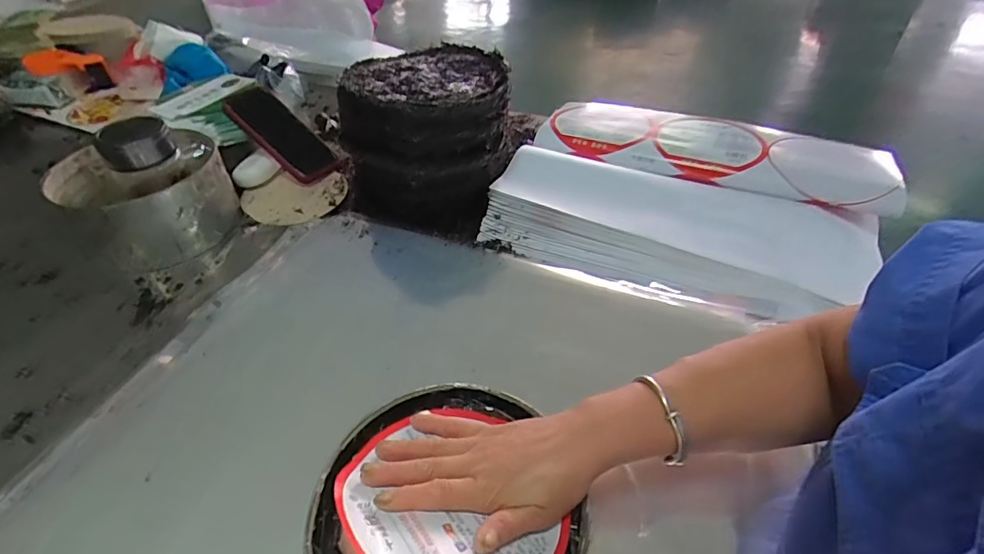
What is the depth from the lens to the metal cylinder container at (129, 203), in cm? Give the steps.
Edges: (52, 202), (211, 138)
Real size across the line of sight: about 21.9 cm
Apparent size = sqrt((211 - 52)^2 + (202 - 138)^2) = 171 px
Focal length: about 490 px
Distance = focal length * real size / apparent size = 490 * 21.9 / 171 = 62.8 cm
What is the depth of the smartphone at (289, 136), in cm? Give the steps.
Edges: (236, 92), (326, 176)
Real size across the line of sight: about 18.1 cm
Apparent size = sqrt((326 - 236)^2 + (176 - 92)^2) = 123 px
Distance = focal length * real size / apparent size = 490 * 18.1 / 123 = 72.1 cm
